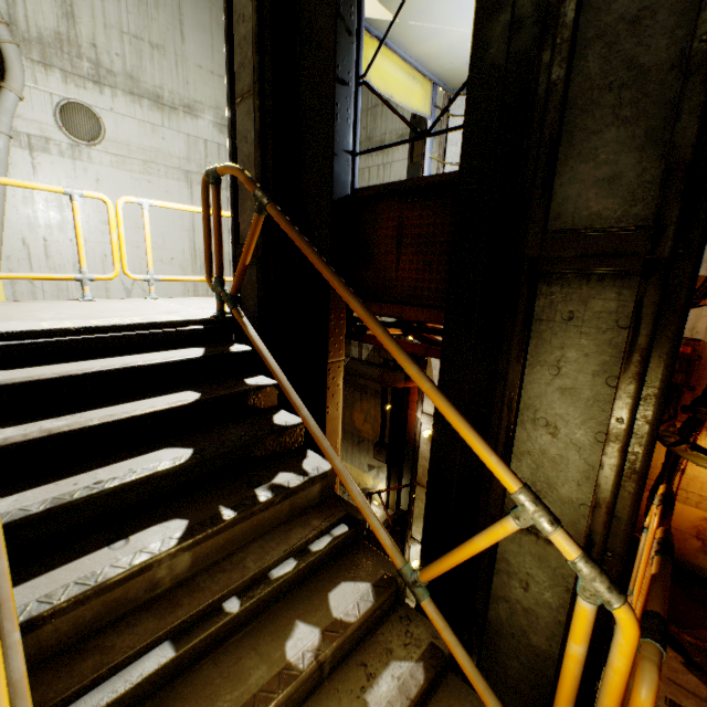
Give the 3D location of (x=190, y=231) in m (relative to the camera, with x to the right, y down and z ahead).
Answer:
(-4.16, -3.12, 9.03)

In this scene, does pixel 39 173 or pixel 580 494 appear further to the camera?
pixel 39 173

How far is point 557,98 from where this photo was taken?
1.63 m

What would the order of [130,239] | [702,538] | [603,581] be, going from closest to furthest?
[603,581] < [702,538] < [130,239]

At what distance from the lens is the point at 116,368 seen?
253cm

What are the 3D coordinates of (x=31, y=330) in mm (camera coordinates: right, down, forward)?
(-2302, -162, 2527)

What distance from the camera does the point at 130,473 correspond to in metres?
2.09

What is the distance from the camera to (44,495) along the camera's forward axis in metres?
1.86

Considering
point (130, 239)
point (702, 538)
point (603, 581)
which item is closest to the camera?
point (603, 581)

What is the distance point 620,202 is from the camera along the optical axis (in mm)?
1572

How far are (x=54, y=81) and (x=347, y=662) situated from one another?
10.2 meters

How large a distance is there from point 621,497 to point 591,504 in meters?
0.14

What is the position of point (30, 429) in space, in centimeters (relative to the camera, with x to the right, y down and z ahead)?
(-189, 44, 207)

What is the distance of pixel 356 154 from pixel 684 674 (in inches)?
202

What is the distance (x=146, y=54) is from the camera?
7715mm

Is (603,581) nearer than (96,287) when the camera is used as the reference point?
Yes

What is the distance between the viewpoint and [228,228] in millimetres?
9719

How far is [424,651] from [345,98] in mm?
4174

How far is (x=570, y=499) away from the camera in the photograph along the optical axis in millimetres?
1878

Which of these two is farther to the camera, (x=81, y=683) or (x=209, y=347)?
(x=209, y=347)

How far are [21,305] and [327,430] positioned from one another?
355 centimetres

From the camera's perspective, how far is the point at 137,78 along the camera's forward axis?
25.2 ft

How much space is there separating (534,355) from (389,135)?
10.2 meters
